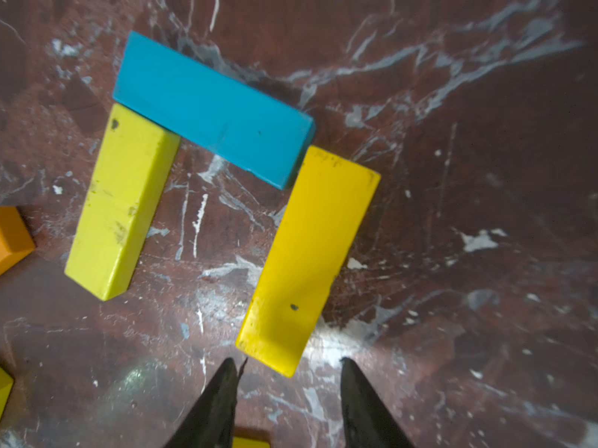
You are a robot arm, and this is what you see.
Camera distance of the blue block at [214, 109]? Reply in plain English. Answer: Roughly 4.1 in from the viewpoint.
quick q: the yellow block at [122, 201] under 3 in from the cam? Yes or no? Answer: no
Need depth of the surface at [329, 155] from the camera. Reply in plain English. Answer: The depth is 3.9 in.
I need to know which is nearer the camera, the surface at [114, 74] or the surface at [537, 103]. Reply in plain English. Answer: I'd say the surface at [537, 103].
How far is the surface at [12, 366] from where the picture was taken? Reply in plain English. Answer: Looks like 6.4 in.
